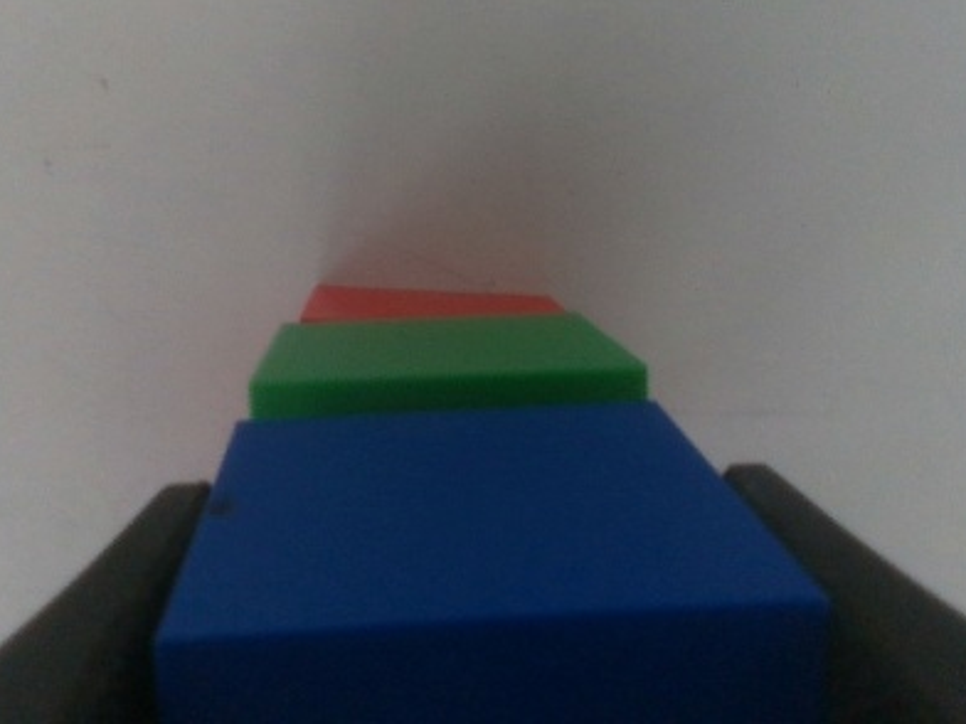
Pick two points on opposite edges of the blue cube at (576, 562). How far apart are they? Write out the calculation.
Actual span: about 5.3 cm
Edges: (186, 562), (794, 562)
Apparent span = 794 - 186 = 608 px
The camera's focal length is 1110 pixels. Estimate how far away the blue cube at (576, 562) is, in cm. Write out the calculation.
Depth = focal length * actual span / apparent span = 1110 * 5.3 / 608 = 9.7 cm
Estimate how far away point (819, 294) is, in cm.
23.4
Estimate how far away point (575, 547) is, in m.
0.106
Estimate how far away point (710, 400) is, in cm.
23.5
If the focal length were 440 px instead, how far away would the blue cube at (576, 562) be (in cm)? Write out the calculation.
Depth = focal length * actual span / apparent span = 440 * 5.3 / 608 = 3.8 cm
